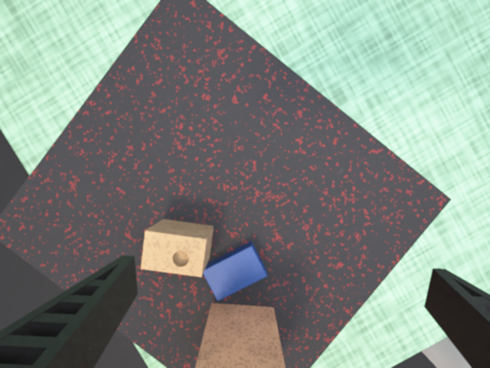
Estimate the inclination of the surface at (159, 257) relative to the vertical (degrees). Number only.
90
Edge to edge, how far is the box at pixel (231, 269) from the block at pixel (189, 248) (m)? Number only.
0.005
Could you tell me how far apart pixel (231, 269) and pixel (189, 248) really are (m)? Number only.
0.067
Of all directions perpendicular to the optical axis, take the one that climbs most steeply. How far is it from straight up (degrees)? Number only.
87
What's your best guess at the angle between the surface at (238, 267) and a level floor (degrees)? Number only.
0
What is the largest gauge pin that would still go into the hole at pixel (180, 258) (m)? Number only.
0.016
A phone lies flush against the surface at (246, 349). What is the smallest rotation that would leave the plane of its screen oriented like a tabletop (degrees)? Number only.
90
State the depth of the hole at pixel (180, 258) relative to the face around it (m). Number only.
0.010
